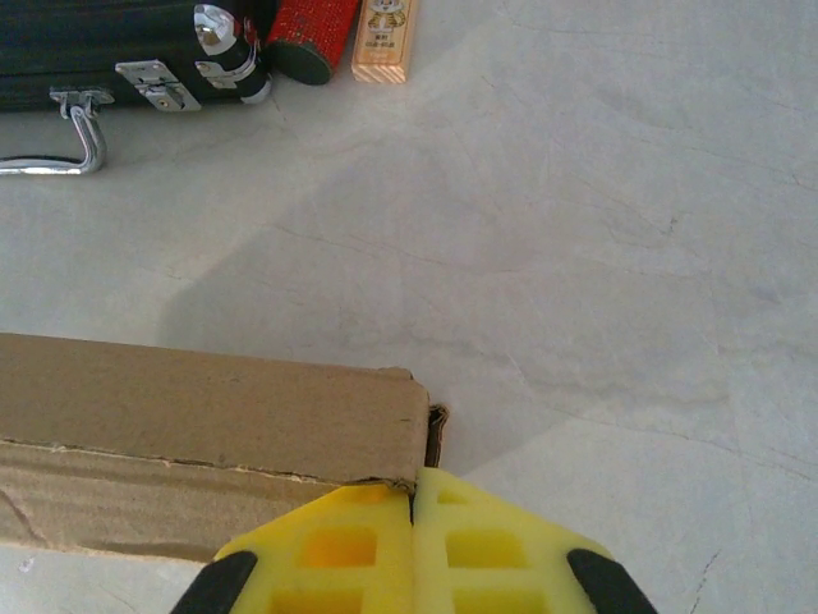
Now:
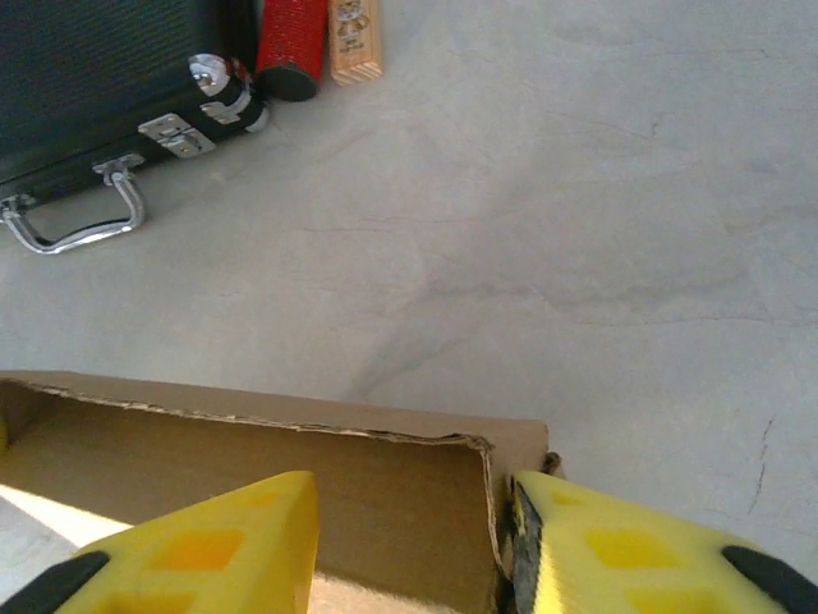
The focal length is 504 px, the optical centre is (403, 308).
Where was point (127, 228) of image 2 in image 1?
[76, 170]
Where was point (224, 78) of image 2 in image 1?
[229, 39]
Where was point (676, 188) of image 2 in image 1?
[680, 293]
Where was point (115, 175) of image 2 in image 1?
[75, 109]
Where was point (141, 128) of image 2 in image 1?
[118, 67]
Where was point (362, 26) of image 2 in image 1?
[397, 23]
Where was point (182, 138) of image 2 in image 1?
[164, 91]
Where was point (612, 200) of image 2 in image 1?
[614, 287]
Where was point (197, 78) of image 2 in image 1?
[198, 31]
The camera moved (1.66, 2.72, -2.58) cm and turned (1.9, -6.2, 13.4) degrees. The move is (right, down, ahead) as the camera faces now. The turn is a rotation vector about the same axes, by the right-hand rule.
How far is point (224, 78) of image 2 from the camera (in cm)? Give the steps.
Same point in image 1: (229, 39)
Lens distortion: small
Without the rotation = (229, 39) rotated by (-1.9, 6.2, -13.4) degrees = (238, 108)
Disparity in y = 108 - 78 = 30 px
Pixels from centre = 108 - 308 = -200 px
Depth = (focal length * move down - pixels from centre * move ahead) / disparity = (504 * 2.72 - (-200) * (-2.58)) / 30 = (1370.88 - 516) / 30 = 854.88 / 30 = 28.5 cm
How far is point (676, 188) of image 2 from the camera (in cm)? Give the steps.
Same point in image 1: (680, 293)
Lens distortion: small
Without the rotation = (680, 293) rotated by (-1.9, 6.2, -13.4) degrees = (744, 235)
Disparity in x = 744 - 676 = 68 px
Pixels from centre = 744 - 403 = 341 px
Depth = (focal length * move right - pixels from centre * move ahead) / disparity = (504 * 1.66 - 341 * (-2.58)) / 68 = (836.64 - (-879.78)) / 68 = 1716.42 / 68 = 25.2 cm
